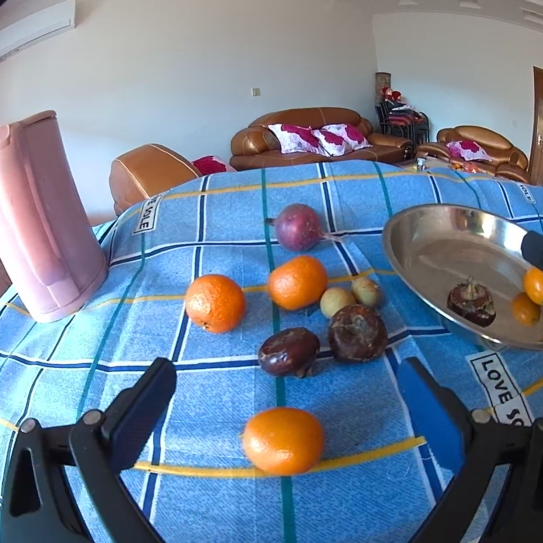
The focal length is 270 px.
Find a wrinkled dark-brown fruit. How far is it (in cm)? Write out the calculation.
Location: (357, 329)
Opposite edges: (328, 333), (387, 333)
Size in the image = 387 - 328 = 59 px
Physical size ≈ 3.9 cm
Depth = focal length · physical size / size in the image = 270 · 3.9 / 59 = 17.8 cm
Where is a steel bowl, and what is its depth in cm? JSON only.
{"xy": [437, 246], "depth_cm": 27.4}
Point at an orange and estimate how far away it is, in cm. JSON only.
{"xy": [282, 439], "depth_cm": 10.7}
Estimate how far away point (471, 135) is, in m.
2.50
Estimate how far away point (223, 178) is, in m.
0.33
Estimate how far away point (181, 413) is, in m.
0.15
